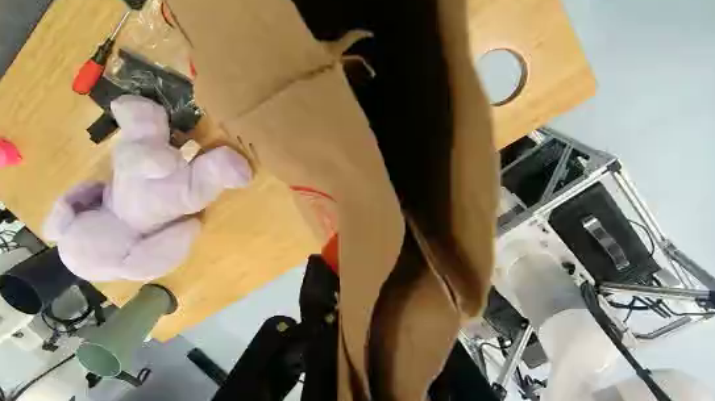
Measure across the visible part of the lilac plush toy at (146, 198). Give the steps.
True size ~ 23.4 cm
Opposite edges: (97, 282), (177, 148)
Apparent size = sqrt((177 - 97)**2 + (282 - 148)**2) = 156 px
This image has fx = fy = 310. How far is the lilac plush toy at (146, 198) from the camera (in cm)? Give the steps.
Depth = focal length * true size / apparent size = 310 * 23.4 / 156 = 46.5 cm
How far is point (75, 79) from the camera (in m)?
0.504
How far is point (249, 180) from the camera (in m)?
0.550
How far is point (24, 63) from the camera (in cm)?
52.8
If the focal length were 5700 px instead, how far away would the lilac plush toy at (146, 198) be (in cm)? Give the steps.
Depth = focal length * true size / apparent size = 5700 * 23.4 / 156 = 855.0 cm
